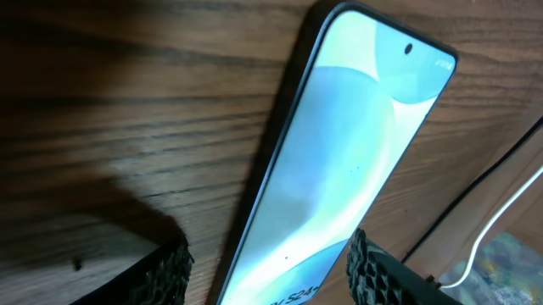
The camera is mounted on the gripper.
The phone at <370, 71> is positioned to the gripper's right.
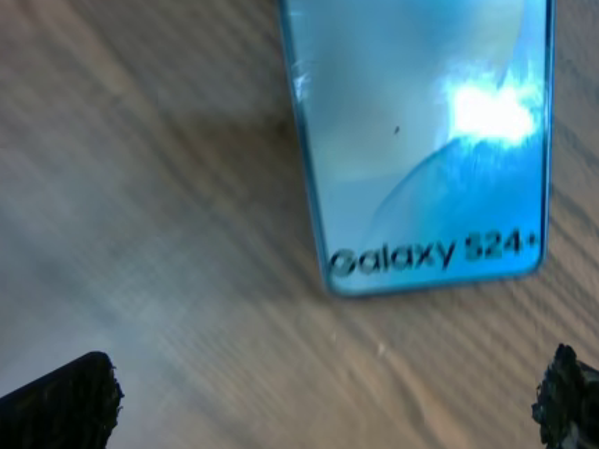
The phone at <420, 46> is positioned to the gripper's right.
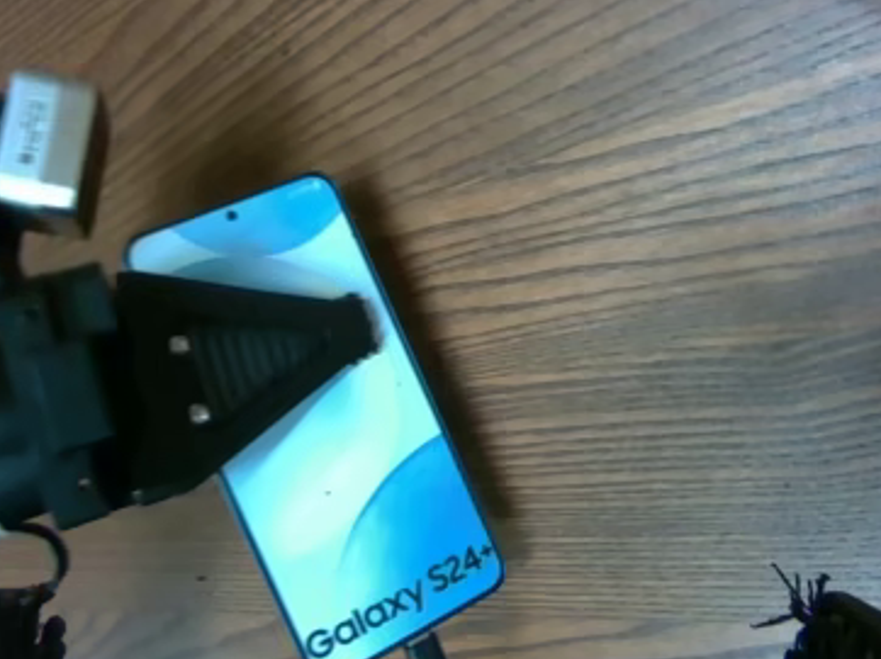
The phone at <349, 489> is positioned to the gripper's left.
